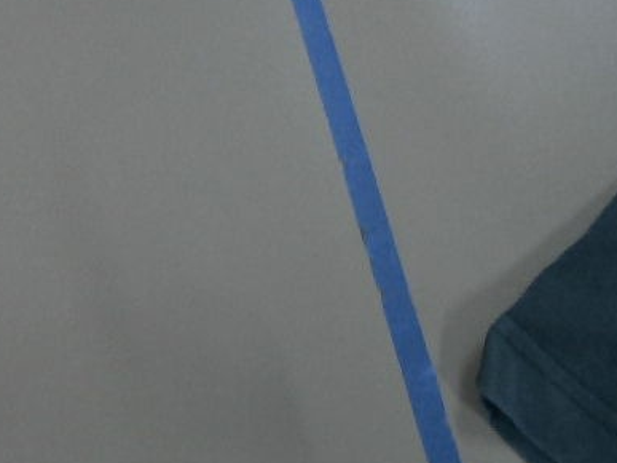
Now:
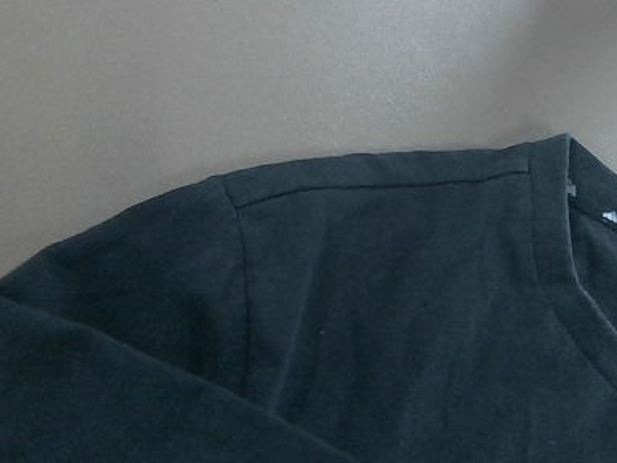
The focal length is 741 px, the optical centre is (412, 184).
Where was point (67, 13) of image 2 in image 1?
out of view
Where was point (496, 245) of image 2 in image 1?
out of view
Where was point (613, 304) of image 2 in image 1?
out of view
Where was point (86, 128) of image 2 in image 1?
out of view
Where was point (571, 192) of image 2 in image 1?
out of view
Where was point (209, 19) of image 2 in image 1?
out of view
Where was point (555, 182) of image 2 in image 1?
out of view
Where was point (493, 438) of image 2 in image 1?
out of view
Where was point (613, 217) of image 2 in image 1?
out of view
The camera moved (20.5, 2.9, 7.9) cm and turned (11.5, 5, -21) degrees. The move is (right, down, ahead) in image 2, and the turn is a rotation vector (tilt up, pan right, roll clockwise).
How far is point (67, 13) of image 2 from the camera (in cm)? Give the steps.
Match in image 1: out of view, so can't triangulate
Depth ≈ 25.1 cm
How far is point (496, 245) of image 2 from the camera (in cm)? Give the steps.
Match in image 1: out of view, so can't triangulate
Depth ≈ 28.0 cm
